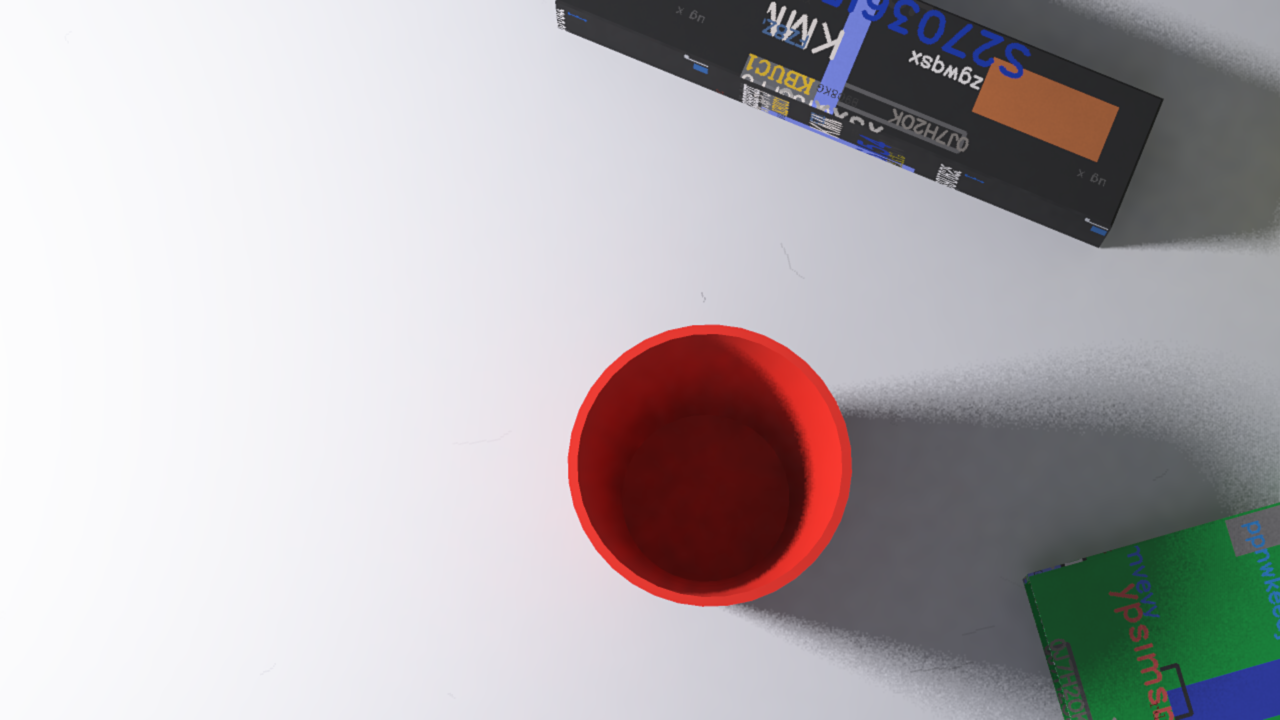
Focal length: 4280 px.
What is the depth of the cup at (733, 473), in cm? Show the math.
Physical span ≈ 8.7 cm
Endpoints: (575, 420), (843, 510)
Span in pixels = √((843 - 575)² + (510 - 420)²) = 283 px
Distance from the camera = focal length · physical span / span in pixels = 4280 · 8.7 / 283 = 131.6 cm
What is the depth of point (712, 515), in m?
1.407
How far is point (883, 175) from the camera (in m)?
1.427
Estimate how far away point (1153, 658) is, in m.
1.384
